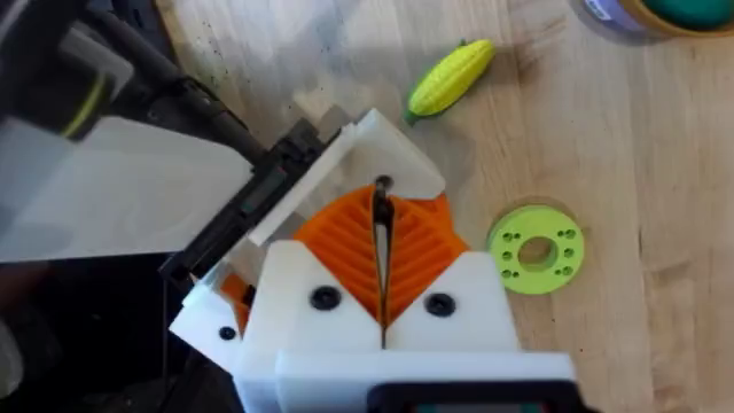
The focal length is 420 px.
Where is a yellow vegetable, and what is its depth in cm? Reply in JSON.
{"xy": [447, 82], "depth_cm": 34.4}
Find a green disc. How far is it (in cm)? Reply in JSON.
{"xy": [536, 224], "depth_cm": 38.9}
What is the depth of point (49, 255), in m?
0.151
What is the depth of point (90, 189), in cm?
14.3
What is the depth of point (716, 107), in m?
0.371
